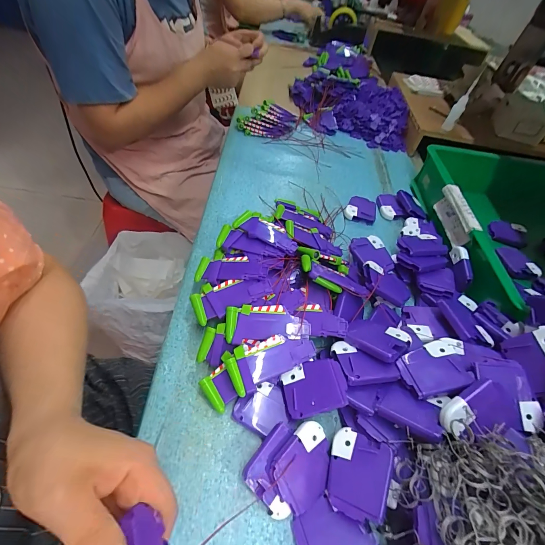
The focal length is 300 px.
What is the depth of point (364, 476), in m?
0.254
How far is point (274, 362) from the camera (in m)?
0.300
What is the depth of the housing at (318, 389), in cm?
29.3
